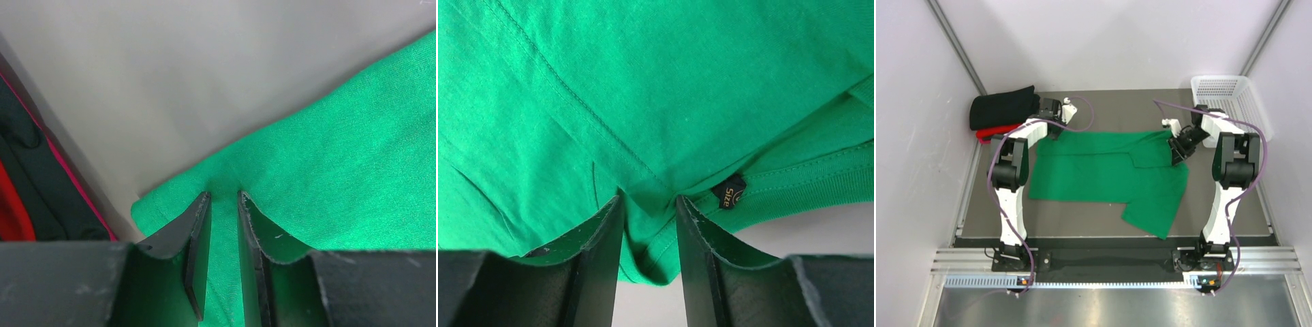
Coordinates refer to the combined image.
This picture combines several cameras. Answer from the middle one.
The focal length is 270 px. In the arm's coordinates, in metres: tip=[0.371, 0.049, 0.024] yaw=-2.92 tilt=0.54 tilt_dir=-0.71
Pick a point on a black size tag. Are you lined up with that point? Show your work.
Black size tag: pixel (731, 192)
Spot straight below the gripper: (652, 197)
Offset right in the picture ≈ 0.043 m
Offset up in the picture ≈ 0.014 m
Picture right, in the arm's axes = (cos(yaw), sin(yaw)) = (cos(-2.92), sin(-2.92)) = (-0.976, -0.220)
Picture up, in the arm's axes = (-sin(yaw), cos(yaw)) = (0.220, -0.976)
Move = offset right * picture right + offset up * picture up = 0.043 * (-0.976, -0.220) + 0.014 * (0.220, -0.976) = (-0.039, -0.023) m
Goal = tip + move = (0.371, 0.049) + (-0.039, -0.023) = (0.332, 0.026) m
Distance to move = sqrt((-0.039)^2 + (-0.023)^2) = 0.045 m
Lined up (within 0.02 m)? 0.045 >= 0.02, so no
